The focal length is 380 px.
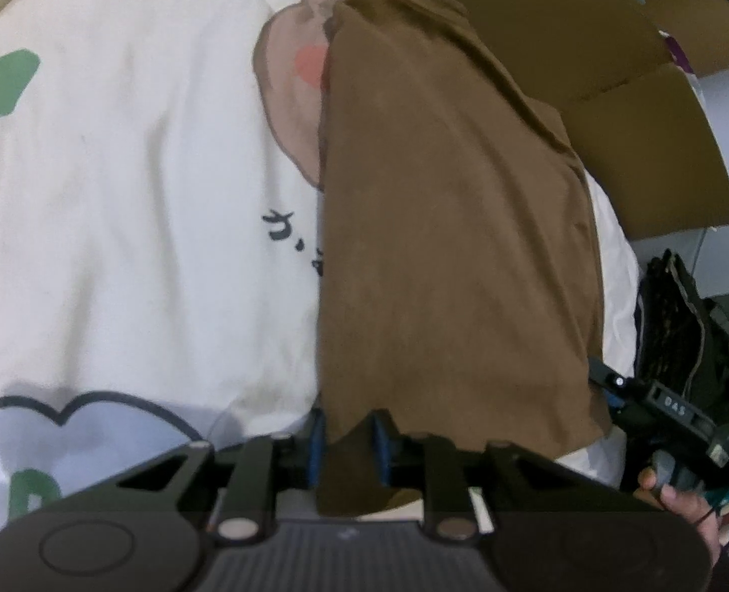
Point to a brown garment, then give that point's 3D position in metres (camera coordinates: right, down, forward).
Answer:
(451, 239), at (0.057, -0.038, 0.235)

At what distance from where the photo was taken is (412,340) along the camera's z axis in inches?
8.00

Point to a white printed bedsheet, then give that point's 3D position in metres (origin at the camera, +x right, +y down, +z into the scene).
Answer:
(100,204), at (-0.115, -0.044, 0.128)

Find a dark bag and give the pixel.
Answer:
(678, 319)

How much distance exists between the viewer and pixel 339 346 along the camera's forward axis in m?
0.177

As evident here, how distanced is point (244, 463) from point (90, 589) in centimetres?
5.4

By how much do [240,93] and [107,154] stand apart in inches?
3.18

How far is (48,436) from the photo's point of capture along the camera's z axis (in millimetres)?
96

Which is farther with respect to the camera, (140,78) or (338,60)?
(338,60)

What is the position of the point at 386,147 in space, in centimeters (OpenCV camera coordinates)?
(1.5, -9.6, 22.2)

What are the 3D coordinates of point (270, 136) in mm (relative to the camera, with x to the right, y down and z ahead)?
(-50, -88, 181)

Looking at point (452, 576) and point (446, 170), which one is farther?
point (446, 170)

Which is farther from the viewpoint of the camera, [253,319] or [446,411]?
[446,411]

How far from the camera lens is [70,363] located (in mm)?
109

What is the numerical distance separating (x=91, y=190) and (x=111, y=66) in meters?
0.081

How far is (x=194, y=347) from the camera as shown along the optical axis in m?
0.142

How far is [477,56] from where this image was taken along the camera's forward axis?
0.299 meters

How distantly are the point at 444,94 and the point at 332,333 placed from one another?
23.2cm

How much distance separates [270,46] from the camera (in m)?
0.190

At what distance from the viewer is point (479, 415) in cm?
22.0
